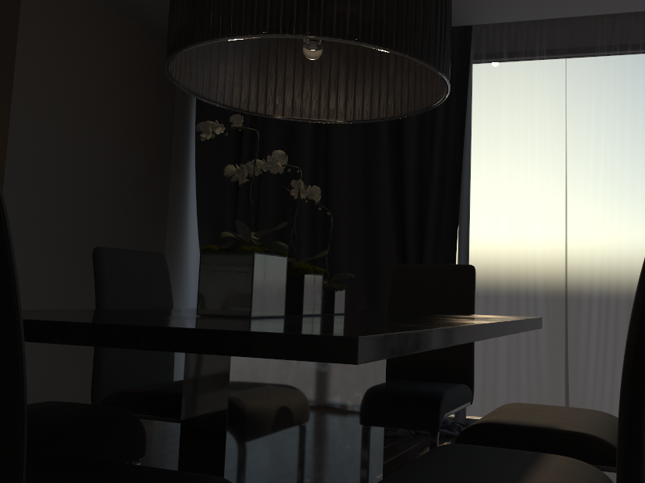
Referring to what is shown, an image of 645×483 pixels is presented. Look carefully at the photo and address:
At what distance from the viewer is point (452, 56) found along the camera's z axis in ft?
14.6

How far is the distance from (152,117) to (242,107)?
2559 mm

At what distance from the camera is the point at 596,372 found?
411 centimetres

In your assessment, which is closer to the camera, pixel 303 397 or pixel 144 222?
pixel 303 397

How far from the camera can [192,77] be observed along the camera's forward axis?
1990mm

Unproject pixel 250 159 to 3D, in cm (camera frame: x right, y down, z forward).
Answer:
(-50, -58, 490)

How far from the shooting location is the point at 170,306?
2.80 metres

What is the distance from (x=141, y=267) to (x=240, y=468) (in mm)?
1308

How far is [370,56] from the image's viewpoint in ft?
5.62

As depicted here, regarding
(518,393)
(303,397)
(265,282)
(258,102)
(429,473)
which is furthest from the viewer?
(518,393)

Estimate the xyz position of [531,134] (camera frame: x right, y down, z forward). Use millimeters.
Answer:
(1359, -694, 4316)

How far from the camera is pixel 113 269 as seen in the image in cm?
257

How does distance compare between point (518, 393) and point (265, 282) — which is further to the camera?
point (518, 393)

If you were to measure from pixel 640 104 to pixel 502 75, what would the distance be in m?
0.91

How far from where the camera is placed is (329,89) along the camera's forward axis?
201 cm

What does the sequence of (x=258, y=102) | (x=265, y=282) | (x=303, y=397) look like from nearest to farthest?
(x=265, y=282) < (x=303, y=397) < (x=258, y=102)

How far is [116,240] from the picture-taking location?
4.36 meters

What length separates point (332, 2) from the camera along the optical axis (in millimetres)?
1597

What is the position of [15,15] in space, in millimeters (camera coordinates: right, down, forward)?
(-1552, -1159, 3682)

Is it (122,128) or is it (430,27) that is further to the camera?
(122,128)

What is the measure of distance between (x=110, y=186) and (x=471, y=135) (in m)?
2.32

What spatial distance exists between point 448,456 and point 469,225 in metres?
3.20

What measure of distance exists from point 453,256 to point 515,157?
78cm
